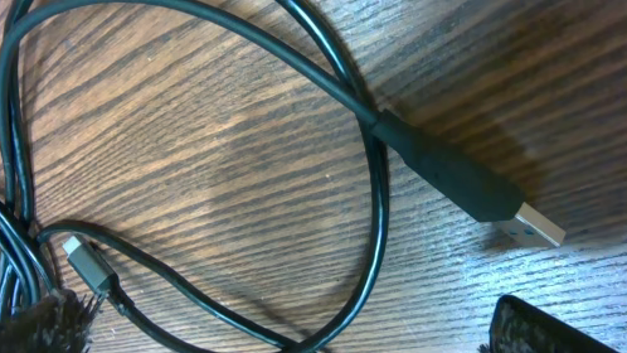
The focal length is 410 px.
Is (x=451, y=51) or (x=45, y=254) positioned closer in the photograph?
(x=451, y=51)

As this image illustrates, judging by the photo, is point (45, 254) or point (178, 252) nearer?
point (178, 252)

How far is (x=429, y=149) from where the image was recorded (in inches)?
3.84

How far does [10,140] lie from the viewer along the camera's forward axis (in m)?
0.162

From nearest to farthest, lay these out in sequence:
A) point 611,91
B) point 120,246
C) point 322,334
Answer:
point 611,91
point 322,334
point 120,246

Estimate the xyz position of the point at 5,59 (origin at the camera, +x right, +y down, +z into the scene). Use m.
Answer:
(-0.111, -0.042, 0.140)

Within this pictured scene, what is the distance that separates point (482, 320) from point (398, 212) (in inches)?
1.63

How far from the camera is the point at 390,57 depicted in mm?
100

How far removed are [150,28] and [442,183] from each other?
0.313 ft

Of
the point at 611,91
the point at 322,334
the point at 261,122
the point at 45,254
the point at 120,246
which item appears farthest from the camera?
the point at 45,254

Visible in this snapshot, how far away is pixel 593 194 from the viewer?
0.098m

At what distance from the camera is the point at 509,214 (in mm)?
93

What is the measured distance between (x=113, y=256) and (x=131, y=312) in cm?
2.7

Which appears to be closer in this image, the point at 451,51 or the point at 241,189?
the point at 451,51

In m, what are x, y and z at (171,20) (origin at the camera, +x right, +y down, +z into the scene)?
(-0.042, -0.046, 0.117)

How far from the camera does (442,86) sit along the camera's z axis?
0.325ft

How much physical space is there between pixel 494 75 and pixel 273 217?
77 millimetres

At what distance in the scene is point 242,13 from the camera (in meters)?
0.109

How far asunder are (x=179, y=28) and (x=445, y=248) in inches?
3.92

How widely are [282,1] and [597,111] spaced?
76 millimetres

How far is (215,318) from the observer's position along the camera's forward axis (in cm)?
16.8

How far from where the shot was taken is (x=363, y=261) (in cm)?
12.9

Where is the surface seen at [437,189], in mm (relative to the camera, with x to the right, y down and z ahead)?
(33, 3, 111)
